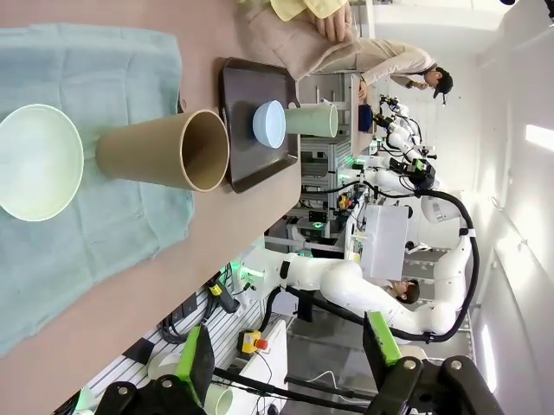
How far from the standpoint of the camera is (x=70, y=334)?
341 millimetres

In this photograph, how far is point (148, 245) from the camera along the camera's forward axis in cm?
46.3

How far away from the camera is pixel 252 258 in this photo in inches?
41.89

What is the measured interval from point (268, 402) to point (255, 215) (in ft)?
3.308

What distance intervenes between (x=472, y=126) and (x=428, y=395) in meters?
5.980

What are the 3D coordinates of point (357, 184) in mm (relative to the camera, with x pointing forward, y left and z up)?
(3057, -862, 297)

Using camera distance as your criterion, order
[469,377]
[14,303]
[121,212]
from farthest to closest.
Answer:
[121,212] > [14,303] > [469,377]

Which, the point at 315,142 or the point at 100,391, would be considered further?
the point at 315,142

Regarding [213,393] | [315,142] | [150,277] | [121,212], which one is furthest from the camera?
[315,142]

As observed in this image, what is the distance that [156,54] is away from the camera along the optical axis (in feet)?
1.385

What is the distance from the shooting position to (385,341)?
4.20 inches

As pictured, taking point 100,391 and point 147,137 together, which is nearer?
point 147,137

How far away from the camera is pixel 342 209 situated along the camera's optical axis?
9.507 feet

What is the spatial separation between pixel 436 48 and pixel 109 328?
5.367 m

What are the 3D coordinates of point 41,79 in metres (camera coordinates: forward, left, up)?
(0.263, 0.261, 0.153)

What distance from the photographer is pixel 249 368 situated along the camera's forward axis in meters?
1.080

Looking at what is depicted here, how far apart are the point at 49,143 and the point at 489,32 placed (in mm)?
5318

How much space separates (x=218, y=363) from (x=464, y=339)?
15.748 ft

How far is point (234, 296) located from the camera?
1.035 m

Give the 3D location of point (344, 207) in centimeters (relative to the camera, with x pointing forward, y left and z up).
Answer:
(292.1, -69.2, 6.8)

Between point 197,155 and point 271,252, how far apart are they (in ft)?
2.459

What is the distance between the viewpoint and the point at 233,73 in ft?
2.120

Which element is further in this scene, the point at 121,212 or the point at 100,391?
the point at 100,391
